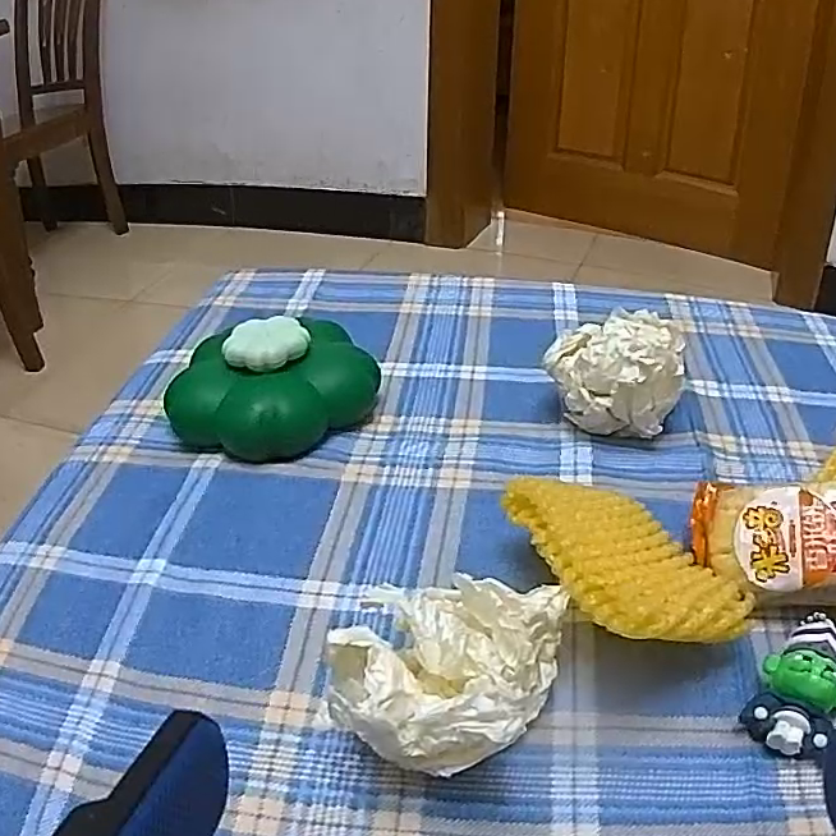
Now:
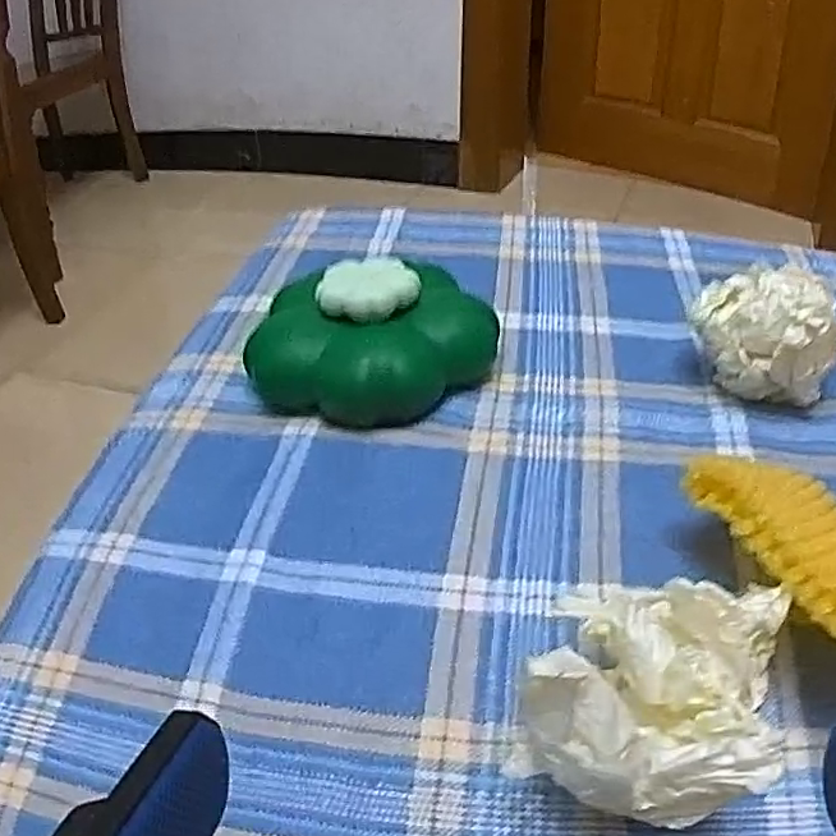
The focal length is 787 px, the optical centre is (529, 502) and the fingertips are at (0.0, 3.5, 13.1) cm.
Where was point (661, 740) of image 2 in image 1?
[425, 698]
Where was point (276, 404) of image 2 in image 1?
[188, 442]
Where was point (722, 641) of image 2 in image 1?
[502, 627]
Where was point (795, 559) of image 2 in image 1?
[573, 561]
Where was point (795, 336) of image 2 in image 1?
[629, 375]
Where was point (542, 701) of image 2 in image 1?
[341, 667]
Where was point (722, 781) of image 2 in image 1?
[468, 731]
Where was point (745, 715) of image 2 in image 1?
[501, 683]
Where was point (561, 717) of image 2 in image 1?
[357, 682]
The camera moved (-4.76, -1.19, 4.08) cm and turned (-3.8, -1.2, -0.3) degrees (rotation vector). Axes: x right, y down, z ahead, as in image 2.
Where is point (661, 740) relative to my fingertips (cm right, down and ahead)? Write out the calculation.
Same point in image 1: (425, 698)
Lens distortion: small
With the camera's turn undone = (425, 698) rotated by (3.8, 1.2, 0.3) degrees = (442, 642)
Disparity in x = 442 - 661 = -219 px
Pixels from centre = 442 - 529 = -87 px
Depth = (focal length · move right - pixels from centre · move ahead) / disparity = (787 · (-4.76) - (-87) · 4.08) / (-219) = (-3746.12 - (-354.96)) / (-219) = -3391.16 / (-219) = 15.5 cm
Right of the camera ≈ 2.7 cm
Down from the camera ≈ 4.9 cm
From the fingertips = (right, down, depth) - fingertips = (2.7, 4.9, 15.5) - (0.0, 3.5, 13.1) = (2.7, 1.4, 2.4) cm
Between the fingers? no
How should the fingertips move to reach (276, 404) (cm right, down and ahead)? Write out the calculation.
Same point in image 1: (188, 442)
Lens distortion: too large to triangulate
Estimated depth ≈ 27.5 cm
Right of the camera ≈ -9.2 cm
Down from the camera ≈ -3.6 cm
From the fingertips = (right, down, depth) - fingertips = (-9.2, -3.6, 27.5) - (0.0, 3.5, 13.1) = (-9.2, -7.1, 14.4) cm
Between the fingers? no
